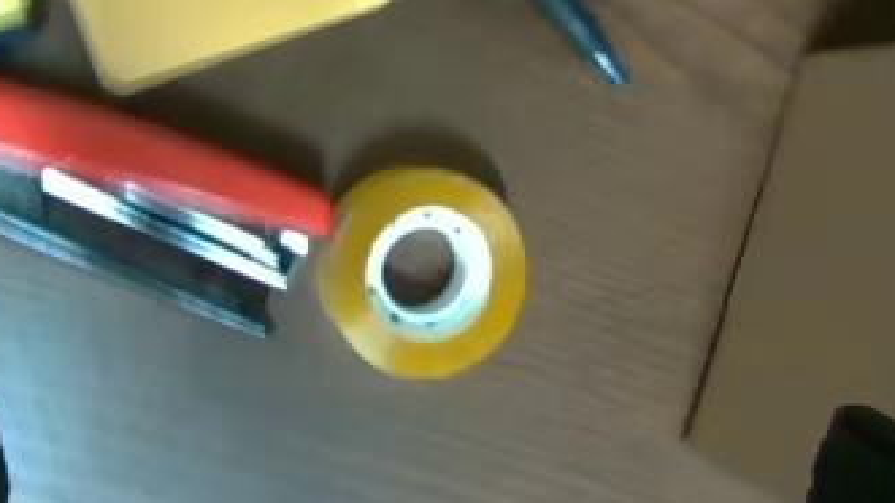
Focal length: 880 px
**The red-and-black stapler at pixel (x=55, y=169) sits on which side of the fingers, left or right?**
Left, judging by the image.

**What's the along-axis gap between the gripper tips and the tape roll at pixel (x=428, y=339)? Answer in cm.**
That'd be 11.8 cm.

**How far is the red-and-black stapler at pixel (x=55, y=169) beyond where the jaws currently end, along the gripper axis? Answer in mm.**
Approx. 111 mm.

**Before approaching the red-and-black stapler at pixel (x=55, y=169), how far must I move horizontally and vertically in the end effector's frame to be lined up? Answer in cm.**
It's 8.1 cm to the left and 2.5 cm down.

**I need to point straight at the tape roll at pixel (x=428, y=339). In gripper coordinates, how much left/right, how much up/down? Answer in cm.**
Aligning the claw with the tape roll at pixel (x=428, y=339) in the end effector's frame takes 0.8 cm to the right and 8.0 cm down.

